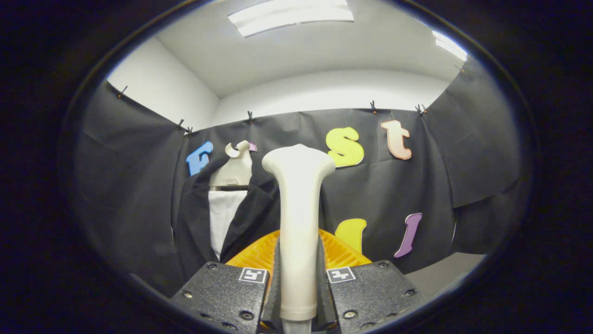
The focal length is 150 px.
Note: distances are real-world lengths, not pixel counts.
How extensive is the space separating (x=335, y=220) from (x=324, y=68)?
2.092 meters

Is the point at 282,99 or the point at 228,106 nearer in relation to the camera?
the point at 282,99

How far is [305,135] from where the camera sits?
0.818 m

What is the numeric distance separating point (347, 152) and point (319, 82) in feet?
4.526

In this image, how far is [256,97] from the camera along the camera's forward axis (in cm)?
169.4

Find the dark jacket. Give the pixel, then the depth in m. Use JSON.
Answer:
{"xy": [250, 213], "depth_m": 0.252}

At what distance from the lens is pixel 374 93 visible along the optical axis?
127.2 centimetres

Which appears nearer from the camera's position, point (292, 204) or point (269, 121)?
point (292, 204)

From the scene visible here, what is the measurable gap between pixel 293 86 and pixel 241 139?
1.260 meters

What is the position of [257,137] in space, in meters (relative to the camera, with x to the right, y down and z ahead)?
(-0.264, -0.222, 0.876)

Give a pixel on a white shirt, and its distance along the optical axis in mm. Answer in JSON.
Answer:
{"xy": [224, 218], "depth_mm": 272}

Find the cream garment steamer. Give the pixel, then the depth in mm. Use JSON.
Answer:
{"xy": [299, 218], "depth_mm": 116}

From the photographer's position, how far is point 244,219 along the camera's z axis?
9.78 inches

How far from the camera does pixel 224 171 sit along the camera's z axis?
338 mm

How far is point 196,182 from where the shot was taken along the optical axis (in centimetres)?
30.2

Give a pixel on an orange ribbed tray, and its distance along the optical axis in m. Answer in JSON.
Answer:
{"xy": [340, 253], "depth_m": 0.089}

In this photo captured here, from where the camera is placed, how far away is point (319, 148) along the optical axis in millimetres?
770

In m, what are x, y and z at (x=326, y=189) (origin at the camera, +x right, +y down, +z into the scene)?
(0.117, 0.108, 0.663)

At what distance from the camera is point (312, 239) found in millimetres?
105

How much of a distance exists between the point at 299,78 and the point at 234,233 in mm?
2087
